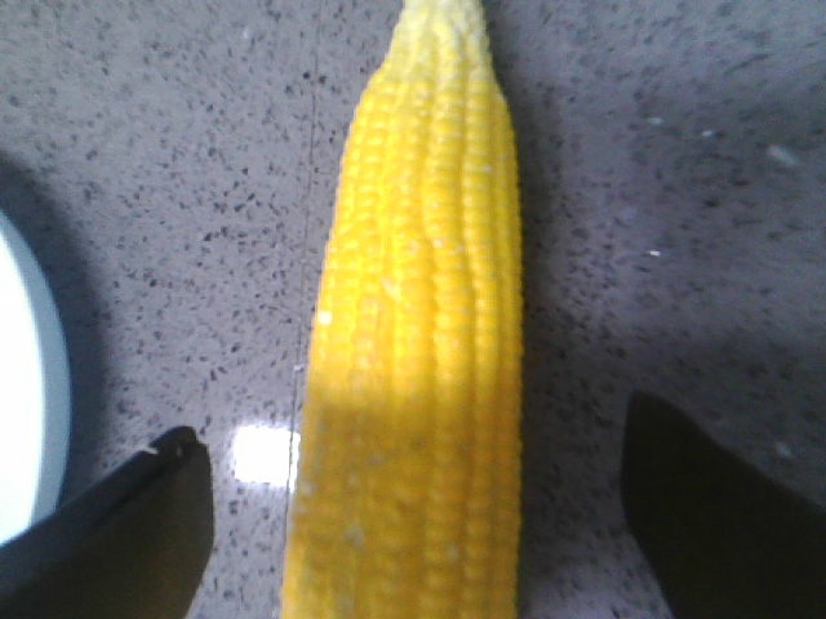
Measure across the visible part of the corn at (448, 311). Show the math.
Physical span ≈ 4.5 cm
Edges: (318, 306), (520, 315)
Apparent span = √((520 - 318)² + (315 - 306)²) = 202 px
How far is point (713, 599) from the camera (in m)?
0.09
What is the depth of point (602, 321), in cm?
16.3
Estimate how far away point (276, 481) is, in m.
0.18
